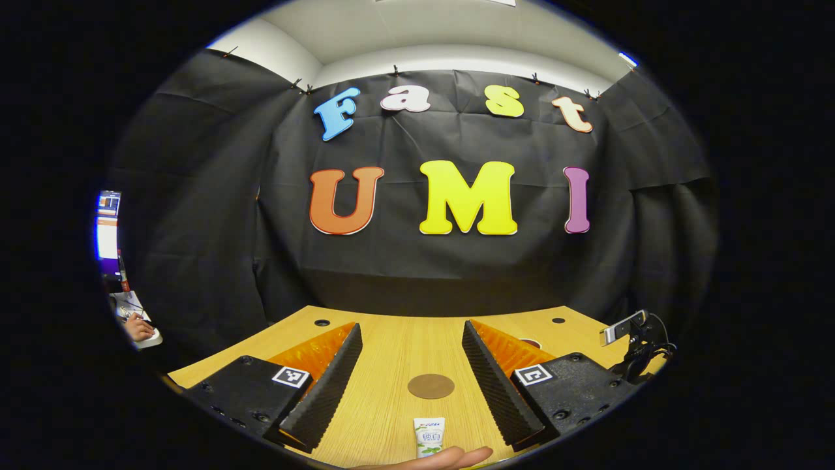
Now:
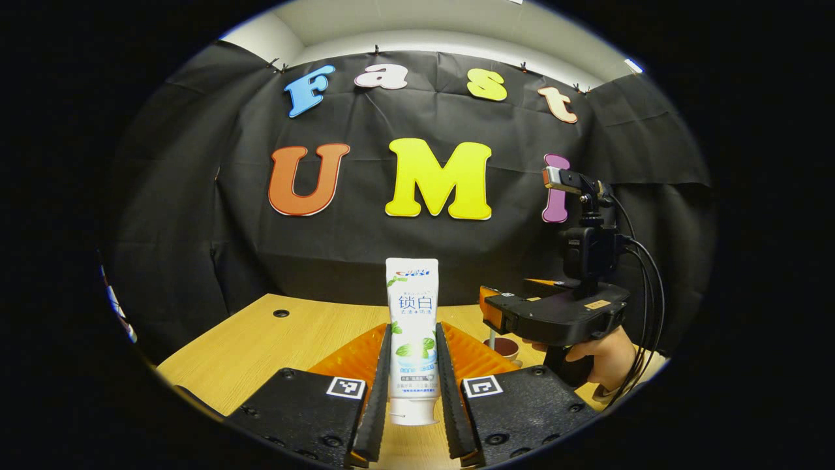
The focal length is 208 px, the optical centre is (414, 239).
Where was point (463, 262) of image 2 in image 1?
[494, 275]
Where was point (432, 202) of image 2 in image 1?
[462, 220]
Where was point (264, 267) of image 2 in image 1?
[306, 282]
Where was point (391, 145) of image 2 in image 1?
[422, 167]
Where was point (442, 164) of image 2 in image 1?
[470, 184]
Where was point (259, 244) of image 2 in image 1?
[300, 260]
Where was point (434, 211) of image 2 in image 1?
[465, 229]
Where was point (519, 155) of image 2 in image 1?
[540, 169]
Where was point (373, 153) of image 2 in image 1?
[405, 175]
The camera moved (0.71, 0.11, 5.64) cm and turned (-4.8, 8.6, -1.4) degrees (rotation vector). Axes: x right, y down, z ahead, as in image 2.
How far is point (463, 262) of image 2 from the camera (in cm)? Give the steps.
In image 1: (494, 275)
Lens distortion: small
Without the rotation = (494, 275) rotated by (4.8, -8.6, 1.4) degrees = (459, 258)
Disparity in x = 459 - 463 = -4 px, too small to triangulate
Depth ≈ 65.7 cm
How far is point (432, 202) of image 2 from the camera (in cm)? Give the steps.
In image 1: (462, 220)
Lens distortion: small
Without the rotation = (462, 220) rotated by (4.8, -8.6, 1.4) degrees = (431, 204)
Disparity in y = 204 - 202 = 2 px, too small to triangulate
Depth ≈ 63.2 cm
